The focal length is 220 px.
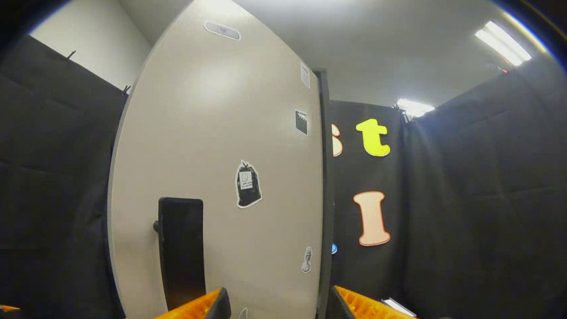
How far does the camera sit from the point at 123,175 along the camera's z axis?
0.385ft

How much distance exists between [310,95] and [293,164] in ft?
0.650

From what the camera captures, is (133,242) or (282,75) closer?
(133,242)

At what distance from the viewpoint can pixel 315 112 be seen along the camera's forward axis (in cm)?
43.7

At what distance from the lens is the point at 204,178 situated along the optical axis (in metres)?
0.182

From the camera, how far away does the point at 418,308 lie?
2.034 ft

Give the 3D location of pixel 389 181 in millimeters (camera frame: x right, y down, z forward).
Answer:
(578, 114, 1063)

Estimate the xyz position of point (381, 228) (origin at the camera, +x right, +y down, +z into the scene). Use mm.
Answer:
(494, 372, 934)

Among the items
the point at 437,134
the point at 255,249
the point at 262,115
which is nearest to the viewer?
the point at 255,249

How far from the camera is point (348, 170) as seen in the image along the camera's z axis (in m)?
1.092

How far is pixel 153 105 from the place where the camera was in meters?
0.146

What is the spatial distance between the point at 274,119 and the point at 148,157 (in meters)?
0.195

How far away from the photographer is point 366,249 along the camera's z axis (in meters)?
0.887

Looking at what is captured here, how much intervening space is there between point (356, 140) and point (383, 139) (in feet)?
0.610

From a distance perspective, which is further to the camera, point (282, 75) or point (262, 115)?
point (282, 75)

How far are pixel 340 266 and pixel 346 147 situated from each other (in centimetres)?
71.9

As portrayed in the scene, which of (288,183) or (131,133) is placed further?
(288,183)

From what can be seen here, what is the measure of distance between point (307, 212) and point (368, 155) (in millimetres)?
922

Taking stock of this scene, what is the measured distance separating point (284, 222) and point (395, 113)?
1.386 meters

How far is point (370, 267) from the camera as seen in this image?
33.15 inches

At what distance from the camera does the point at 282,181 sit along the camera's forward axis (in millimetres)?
294

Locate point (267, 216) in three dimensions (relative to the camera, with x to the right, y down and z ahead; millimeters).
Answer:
(-20, 79, 252)

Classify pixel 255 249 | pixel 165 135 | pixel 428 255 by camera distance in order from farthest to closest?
pixel 428 255
pixel 255 249
pixel 165 135
